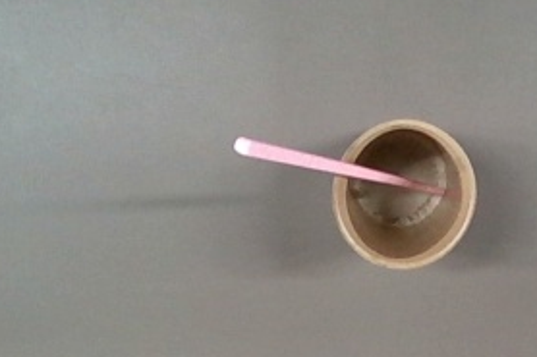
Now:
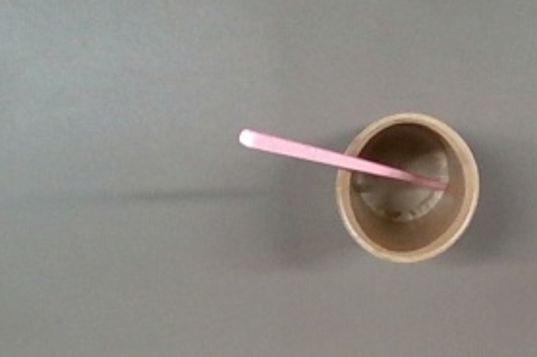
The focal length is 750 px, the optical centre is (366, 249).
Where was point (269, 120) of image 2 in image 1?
[266, 126]
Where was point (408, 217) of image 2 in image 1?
[406, 222]
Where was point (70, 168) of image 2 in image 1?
[67, 175]
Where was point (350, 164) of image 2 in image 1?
[346, 171]
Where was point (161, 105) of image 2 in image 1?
[157, 111]
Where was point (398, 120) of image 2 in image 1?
[395, 126]
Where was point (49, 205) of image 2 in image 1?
[46, 211]
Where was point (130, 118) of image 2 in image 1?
[127, 124]
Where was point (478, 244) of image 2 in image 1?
[475, 249]
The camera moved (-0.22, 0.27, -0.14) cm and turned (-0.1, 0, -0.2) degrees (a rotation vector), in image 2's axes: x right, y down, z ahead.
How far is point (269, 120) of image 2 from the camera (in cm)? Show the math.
Match in image 1: (266, 126)
Lens distortion: small
With the camera's turn undone = (266, 126) rotated by (0.1, 0, 0.2) degrees = (266, 124)
Shift in y = 124 - 120 = 4 px, too small to triangulate
Depth ≈ 53.1 cm
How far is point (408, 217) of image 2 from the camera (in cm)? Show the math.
Match in image 1: (406, 222)
Lens distortion: small
With the camera's turn undone = (406, 222) rotated by (0.1, 0, 0.2) degrees = (406, 221)
Shift in y = 221 - 217 = 4 px, too small to triangulate
Depth ≈ 53.0 cm
